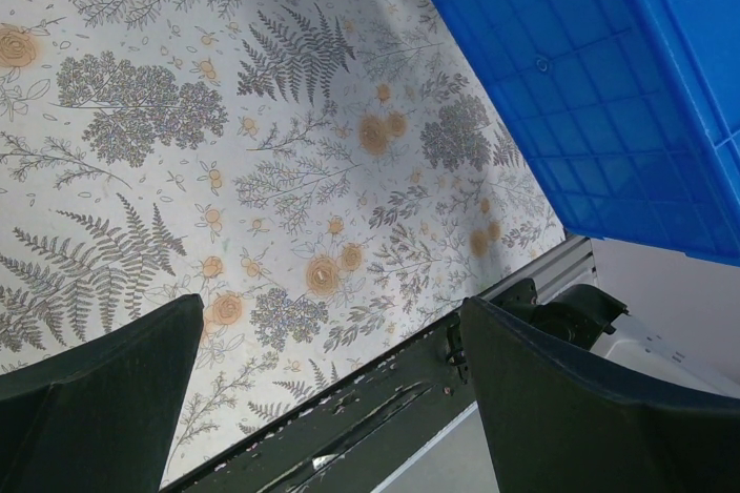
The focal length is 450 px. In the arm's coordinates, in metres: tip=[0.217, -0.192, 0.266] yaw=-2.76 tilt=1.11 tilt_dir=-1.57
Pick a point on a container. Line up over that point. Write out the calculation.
Container: pixel (629, 75)
Going straight down, the gripper lands at: (140, 297)
Gap right in the image ≈ 0.201 m
Gap up in the image ≈ 0.133 m
Image right, in the arm's axes = (cos(yaw), sin(yaw)) = (cos(-2.76), sin(-2.76)) = (-0.928, -0.372)
Image up, in the arm's axes = (-sin(yaw), cos(yaw)) = (0.372, -0.928)
Move = gap right × image right + gap up × image up = 0.201 × (-0.928, -0.372) + 0.133 × (0.372, -0.928) = (-0.137, -0.198) m
Target = tip + move = (0.217, -0.192) + (-0.137, -0.198) = (0.080, -0.390) m
Length of the move = √((-0.137)² + (-0.198)²) = 0.241 m
Already lined up (within 0.02 m)? 0.241 ≥ 0.02, so no
